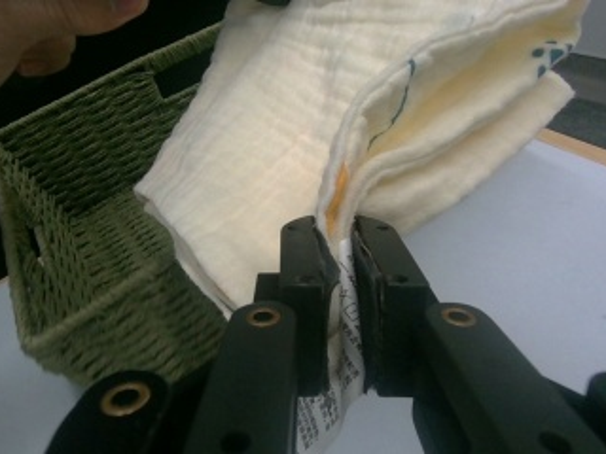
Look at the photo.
Of pixel (35,34) and pixel (86,201), which one is farther from the camera?
Answer: pixel (86,201)
Could you estimate how far the printed label at (338,401) is from the camera?
Answer: 86 millimetres
the depth at pixel (243,335)?
Answer: 65 millimetres
Is pixel (510,212) in excess of 800 millimetres from the lens? Answer yes or no.
Answer: no
Please tell me the depth of pixel (216,222) as seen from the camera.
Answer: 137 millimetres
What depth does the camera see pixel (171,188) at?
Answer: 161 millimetres
If you stretched a string from pixel (584,69) straight to the printed label at (338,401), how long would it be?
Answer: 1806 millimetres
